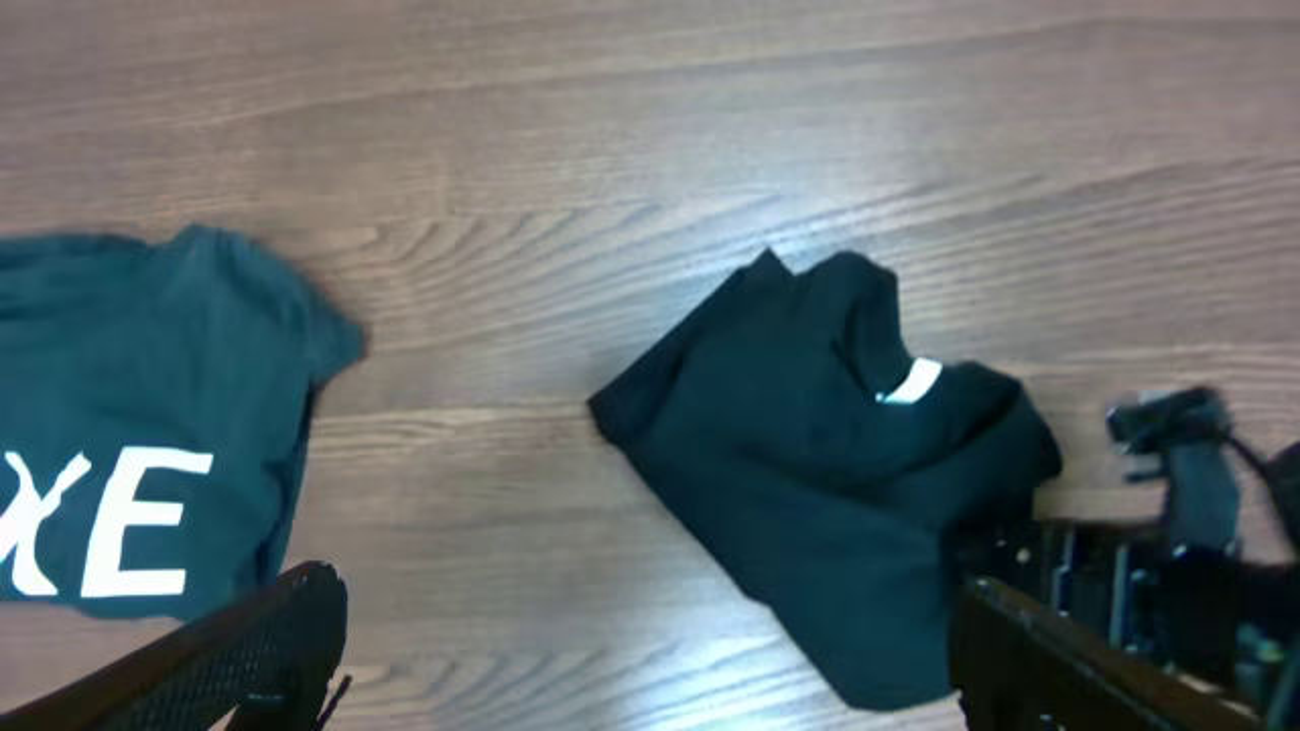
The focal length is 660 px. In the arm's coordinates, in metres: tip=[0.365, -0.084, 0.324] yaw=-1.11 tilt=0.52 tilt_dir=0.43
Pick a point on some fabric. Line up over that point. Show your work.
Fabric: pixel (823, 484)
Where the gripper would land: (641, 456)
Offset right in the image ≈ 0.109 m
Offset up in the image ≈ -0.015 m
Image right, in the arm's axes = (cos(yaw), sin(yaw)) = (cos(-1.11), sin(-1.11)) = (0.445, -0.896)
Image up, in the arm's axes = (-sin(yaw), cos(yaw)) = (0.896, 0.445)
Move = offset right · image right + offset up · image up = 0.109 · (0.445, -0.896) + (-0.015) · (0.896, 0.445) = (0.035, -0.104) m
New position = tip + move = (0.365, -0.084) + (0.035, -0.104) = (0.400, -0.188) m
Distance to move = √(0.035² + (-0.104)²) = 0.110 m
Lined up to begin with (within 0.02 m)? 0.110 ≥ 0.02, so no
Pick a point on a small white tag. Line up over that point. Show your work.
Small white tag: pixel (915, 386)
Where the gripper would land: (641, 456)
Offset right in the image ≈ 0.164 m
Offset up in the image ≈ 0.044 m
Image right, in the arm's axes = (cos(yaw), sin(yaw)) = (cos(-1.11), sin(-1.11)) = (0.445, -0.896)
Image up, in the arm's axes = (-sin(yaw), cos(yaw)) = (0.896, 0.445)
Move = offset right · image right + offset up · image up = 0.164 · (0.445, -0.896) + 0.044 · (0.896, 0.445) = (0.112, -0.127) m
New position = tip + move = (0.365, -0.084) + (0.112, -0.127) = (0.477, -0.211) m
Distance to move = √(0.112² + (-0.127)²) = 0.169 m
Lined up to begin with (within 0.02 m)? 0.169 ≥ 0.02, so no
